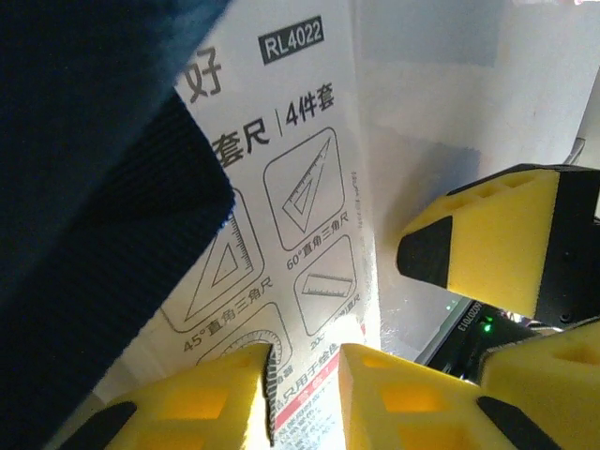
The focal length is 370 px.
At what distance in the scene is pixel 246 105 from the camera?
7.0 cm

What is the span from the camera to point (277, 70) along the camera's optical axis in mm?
74

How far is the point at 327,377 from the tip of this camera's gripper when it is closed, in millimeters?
44

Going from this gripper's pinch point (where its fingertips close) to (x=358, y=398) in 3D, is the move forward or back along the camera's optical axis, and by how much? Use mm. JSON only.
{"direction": "back", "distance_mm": 28}

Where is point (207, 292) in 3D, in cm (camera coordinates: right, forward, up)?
(-2.0, 7.8, -1.5)

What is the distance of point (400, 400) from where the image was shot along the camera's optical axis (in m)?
0.073

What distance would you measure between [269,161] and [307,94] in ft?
0.058

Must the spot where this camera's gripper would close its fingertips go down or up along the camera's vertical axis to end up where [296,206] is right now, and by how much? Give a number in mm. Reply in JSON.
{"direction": "up", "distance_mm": 39}

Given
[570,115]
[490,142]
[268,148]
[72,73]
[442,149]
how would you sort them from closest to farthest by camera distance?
[72,73], [268,148], [442,149], [490,142], [570,115]

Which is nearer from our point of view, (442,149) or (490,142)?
(442,149)

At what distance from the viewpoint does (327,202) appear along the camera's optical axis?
10.0cm

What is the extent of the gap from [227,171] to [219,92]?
1.5 centimetres

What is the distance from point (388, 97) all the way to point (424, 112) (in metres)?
0.025

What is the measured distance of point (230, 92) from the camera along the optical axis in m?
0.066

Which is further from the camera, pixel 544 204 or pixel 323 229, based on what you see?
pixel 544 204

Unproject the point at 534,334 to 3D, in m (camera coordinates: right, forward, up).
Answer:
(0.171, 0.266, -0.081)

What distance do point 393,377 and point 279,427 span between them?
63mm

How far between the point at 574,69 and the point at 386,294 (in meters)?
0.245

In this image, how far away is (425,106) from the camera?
4.90 inches

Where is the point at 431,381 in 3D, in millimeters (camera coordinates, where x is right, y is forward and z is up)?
(25, 70, -30)

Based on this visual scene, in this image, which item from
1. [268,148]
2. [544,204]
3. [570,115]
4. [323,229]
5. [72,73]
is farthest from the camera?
[570,115]

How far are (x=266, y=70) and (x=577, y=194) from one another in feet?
0.381

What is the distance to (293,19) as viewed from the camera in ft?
0.236

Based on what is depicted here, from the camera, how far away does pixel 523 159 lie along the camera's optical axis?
9.88 inches

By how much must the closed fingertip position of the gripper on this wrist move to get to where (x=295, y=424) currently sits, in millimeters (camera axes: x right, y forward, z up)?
(-3, 32, -34)

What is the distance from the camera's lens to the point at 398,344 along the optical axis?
192 mm

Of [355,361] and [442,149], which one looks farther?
[442,149]
